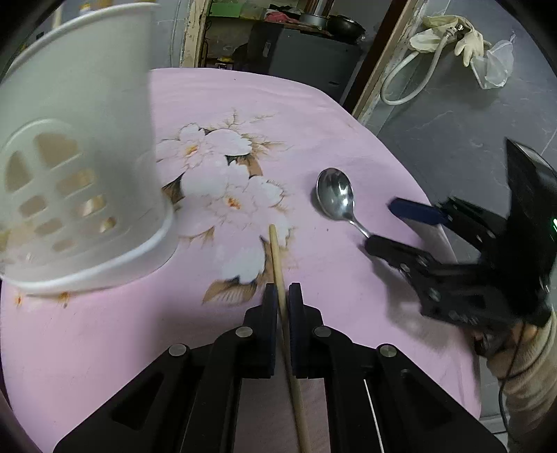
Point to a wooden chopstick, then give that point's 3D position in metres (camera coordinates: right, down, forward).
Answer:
(279, 265), at (0.000, 0.019, 0.137)

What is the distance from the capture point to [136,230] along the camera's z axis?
0.09 m

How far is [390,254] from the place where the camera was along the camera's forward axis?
142 millimetres

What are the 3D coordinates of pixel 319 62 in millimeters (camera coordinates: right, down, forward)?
(204, -889, 820)

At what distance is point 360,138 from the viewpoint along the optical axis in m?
0.27

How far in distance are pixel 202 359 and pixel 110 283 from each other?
0.08m

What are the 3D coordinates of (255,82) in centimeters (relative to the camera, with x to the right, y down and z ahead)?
(-4.3, -26.5, 30.1)

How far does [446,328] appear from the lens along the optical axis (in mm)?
140

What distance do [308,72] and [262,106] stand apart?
36.16 inches

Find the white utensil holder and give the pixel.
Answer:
(80, 167)

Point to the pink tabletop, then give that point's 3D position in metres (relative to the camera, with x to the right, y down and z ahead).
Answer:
[348, 122], at (0.110, -0.180, 0.294)

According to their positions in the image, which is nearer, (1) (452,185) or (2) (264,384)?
(2) (264,384)

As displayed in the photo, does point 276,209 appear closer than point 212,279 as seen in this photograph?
No

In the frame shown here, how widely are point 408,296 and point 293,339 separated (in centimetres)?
12.6

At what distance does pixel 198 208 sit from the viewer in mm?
143

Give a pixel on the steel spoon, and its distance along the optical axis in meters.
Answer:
(336, 197), 0.171 meters

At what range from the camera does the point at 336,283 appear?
0.14m

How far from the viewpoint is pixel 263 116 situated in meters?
0.24

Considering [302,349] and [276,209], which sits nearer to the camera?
[302,349]

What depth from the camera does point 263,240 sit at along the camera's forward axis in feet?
0.47

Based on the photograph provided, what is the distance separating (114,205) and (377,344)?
169mm
